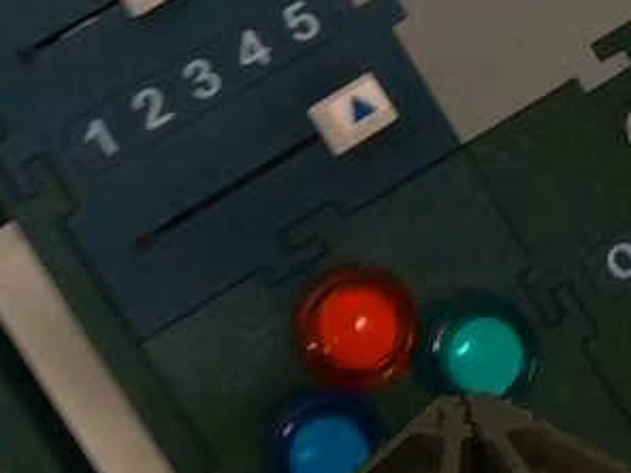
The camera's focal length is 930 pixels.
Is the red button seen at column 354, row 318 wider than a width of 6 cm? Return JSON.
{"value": false}
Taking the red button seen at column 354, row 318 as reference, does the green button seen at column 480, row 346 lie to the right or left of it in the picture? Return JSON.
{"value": "right"}
